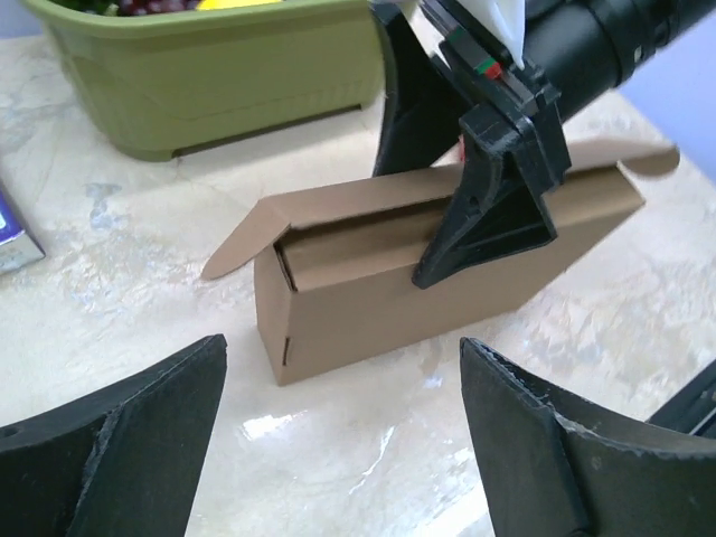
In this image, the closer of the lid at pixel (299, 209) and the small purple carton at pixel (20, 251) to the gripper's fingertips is the lid.
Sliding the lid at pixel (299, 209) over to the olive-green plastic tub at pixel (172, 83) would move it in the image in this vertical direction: up.
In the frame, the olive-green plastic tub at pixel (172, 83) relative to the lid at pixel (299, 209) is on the left.
